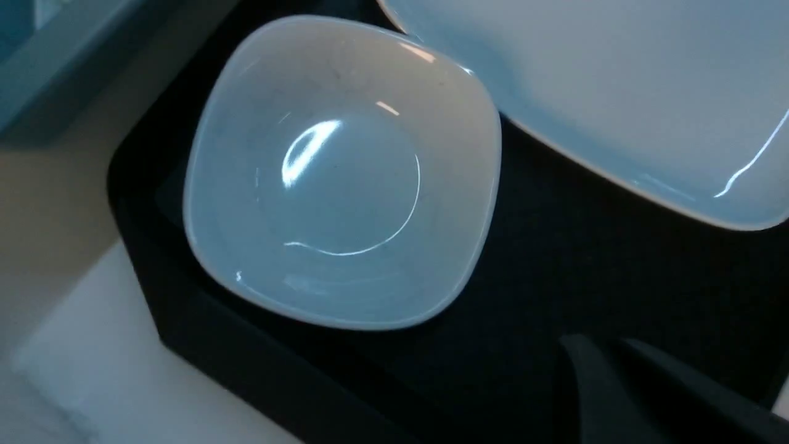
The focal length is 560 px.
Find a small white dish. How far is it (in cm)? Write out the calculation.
Pixel: (341, 190)
Opposite edges: (195, 137), (491, 213)
Apparent size = √((491 - 195)² + (213 - 137)²) = 306 px
Real size ≈ 12.7 cm
Depth = focal length · real size / apparent size = 560 · 12.7 / 306 = 23.2 cm
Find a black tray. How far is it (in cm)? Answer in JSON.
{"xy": [604, 267], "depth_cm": 26.4}
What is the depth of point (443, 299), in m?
0.24
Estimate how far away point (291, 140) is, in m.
0.25
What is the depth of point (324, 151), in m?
0.26
